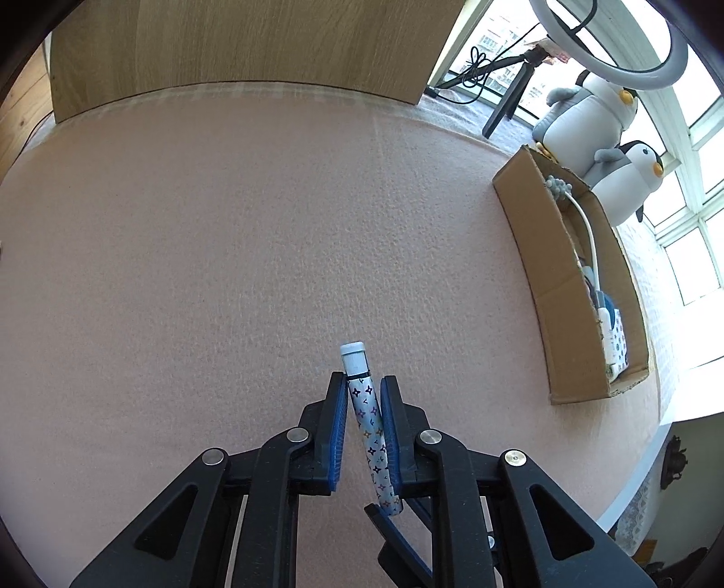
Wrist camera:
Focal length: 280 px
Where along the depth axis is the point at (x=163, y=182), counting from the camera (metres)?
roughly 0.170 metres

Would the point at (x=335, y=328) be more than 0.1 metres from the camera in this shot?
yes

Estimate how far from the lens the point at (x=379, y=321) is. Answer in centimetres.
roughly 18.0 centimetres

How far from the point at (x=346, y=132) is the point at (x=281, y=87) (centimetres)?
roughly 12.2 centimetres

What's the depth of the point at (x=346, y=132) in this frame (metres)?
roughly 0.241 metres

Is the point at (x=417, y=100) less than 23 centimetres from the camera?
no

